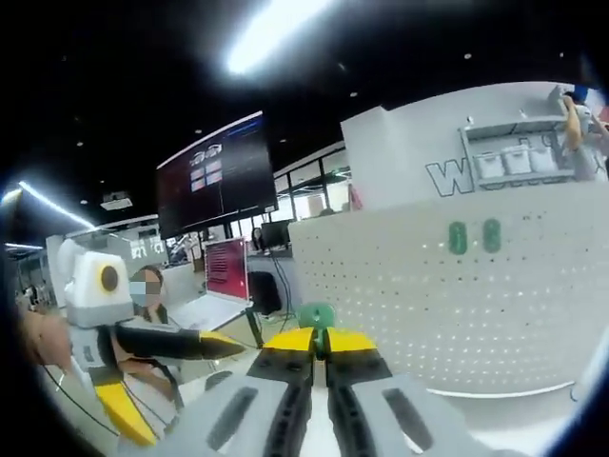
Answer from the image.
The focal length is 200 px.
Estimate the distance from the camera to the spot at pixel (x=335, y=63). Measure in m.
I'd say 1.57 m.
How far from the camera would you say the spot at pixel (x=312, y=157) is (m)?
The spot at pixel (x=312, y=157) sits about 4.26 m away.
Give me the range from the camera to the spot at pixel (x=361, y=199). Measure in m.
It's roughly 2.90 m from the lens.
